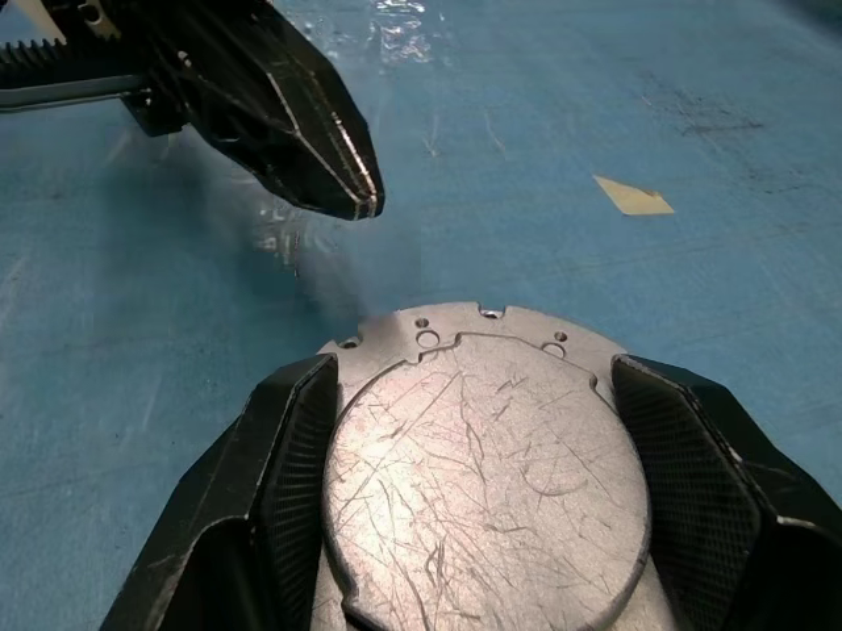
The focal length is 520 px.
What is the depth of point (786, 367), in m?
0.184
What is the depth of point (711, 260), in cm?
21.8
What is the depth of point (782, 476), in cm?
6.3
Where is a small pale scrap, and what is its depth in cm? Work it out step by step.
Location: (633, 200)
Edge pixels: (607, 193), (672, 212)
Size in pixels = √((672 - 607)² + (212 - 193)²) = 68 px
Real size ≈ 3.1 cm
Depth = focal length · real size / size in pixels = 520 · 3.1 / 68 = 23.7 cm
